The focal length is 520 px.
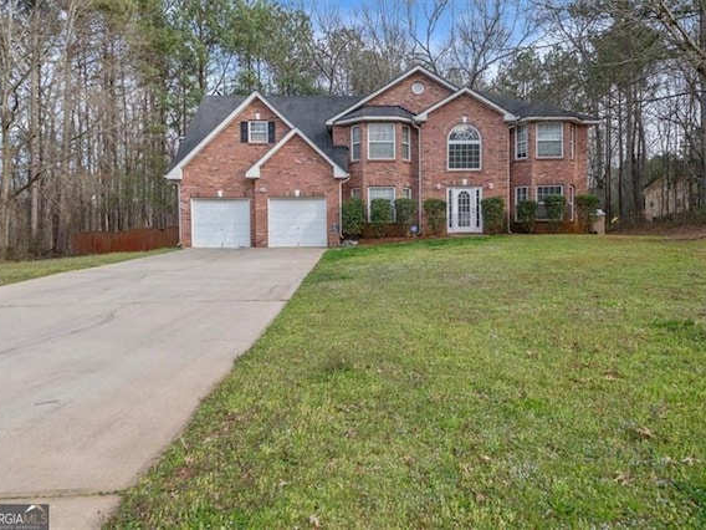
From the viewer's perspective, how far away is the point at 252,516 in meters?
2.51

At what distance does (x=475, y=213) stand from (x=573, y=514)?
21.0 metres

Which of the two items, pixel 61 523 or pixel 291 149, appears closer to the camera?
pixel 61 523

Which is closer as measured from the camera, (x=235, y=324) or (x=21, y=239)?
(x=235, y=324)

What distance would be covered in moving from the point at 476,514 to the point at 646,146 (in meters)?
36.9

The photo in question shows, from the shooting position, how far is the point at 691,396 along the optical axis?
3687mm

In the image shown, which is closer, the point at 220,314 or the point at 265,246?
the point at 220,314

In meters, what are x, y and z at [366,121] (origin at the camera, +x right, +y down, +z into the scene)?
(0.56, -6.05, 21.74)

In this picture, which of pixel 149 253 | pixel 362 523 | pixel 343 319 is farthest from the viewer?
pixel 149 253

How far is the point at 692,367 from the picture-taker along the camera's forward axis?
429 cm

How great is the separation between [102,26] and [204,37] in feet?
22.4

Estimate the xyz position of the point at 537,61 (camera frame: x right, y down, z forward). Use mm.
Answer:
(9989, -10991, 27634)

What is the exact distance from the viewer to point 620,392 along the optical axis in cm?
384

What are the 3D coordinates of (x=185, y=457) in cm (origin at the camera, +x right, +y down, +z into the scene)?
(-103, 118, 321)

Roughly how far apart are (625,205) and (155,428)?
36875mm

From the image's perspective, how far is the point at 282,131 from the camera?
73.7ft

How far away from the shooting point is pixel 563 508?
2438mm

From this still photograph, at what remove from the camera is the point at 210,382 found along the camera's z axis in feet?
15.3

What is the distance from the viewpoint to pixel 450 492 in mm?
2628

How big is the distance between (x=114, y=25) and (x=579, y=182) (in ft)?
78.6

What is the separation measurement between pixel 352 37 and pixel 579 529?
1403 inches

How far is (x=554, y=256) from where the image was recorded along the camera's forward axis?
1237 centimetres

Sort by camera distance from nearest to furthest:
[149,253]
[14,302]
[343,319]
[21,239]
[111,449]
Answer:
[111,449] → [343,319] → [14,302] → [149,253] → [21,239]
